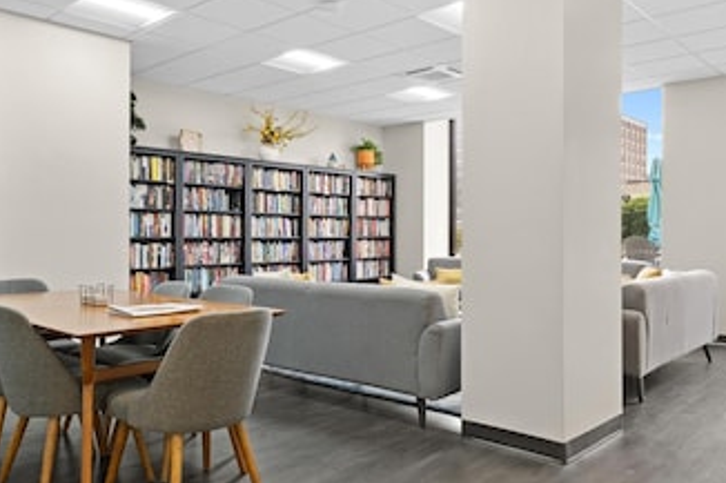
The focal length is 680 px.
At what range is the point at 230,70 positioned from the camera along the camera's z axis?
22.3 ft

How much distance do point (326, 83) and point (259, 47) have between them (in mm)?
1440

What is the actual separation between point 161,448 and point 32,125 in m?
3.00

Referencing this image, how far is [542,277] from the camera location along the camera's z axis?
11.8ft

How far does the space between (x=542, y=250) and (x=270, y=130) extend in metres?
5.29

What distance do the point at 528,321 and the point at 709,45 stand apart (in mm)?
3900

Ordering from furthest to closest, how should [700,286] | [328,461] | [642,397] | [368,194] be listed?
[368,194], [700,286], [642,397], [328,461]

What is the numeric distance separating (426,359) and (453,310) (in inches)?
19.0

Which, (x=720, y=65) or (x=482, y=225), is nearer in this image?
(x=482, y=225)

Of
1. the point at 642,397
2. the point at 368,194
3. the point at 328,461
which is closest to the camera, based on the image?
the point at 328,461

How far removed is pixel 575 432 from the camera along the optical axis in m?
3.63

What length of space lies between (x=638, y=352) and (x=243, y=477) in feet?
9.38

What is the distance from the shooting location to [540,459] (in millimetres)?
3579

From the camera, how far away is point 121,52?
19.0 feet

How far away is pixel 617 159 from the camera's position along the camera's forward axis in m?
4.08

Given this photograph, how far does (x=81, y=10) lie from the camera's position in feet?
16.5

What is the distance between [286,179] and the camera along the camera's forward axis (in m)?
8.48

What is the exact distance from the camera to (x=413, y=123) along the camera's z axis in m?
9.90

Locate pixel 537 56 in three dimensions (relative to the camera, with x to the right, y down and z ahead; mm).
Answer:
(933, -992, 3619)

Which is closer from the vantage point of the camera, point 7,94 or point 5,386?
point 5,386

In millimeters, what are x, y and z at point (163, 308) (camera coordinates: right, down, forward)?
(-969, 322, 3262)

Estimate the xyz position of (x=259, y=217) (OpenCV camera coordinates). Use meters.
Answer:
(-1.27, -0.30, 8.20)
